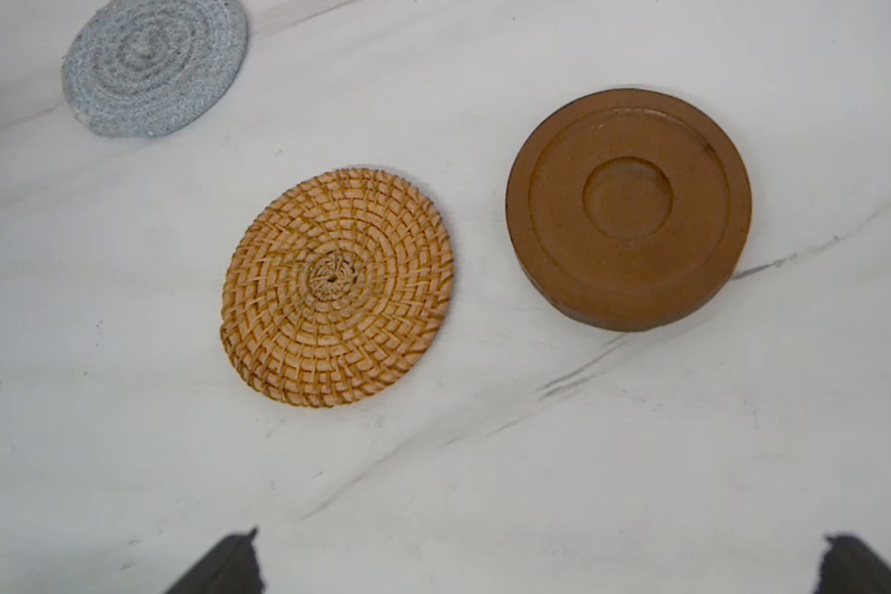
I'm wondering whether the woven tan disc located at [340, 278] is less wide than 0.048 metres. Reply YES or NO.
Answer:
NO
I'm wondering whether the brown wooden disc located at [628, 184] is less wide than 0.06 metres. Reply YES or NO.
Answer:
NO
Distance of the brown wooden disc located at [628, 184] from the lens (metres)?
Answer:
0.303 metres
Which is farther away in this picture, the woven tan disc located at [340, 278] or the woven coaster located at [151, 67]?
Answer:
the woven coaster
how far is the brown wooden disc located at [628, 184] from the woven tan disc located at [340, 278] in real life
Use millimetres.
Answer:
137 millimetres
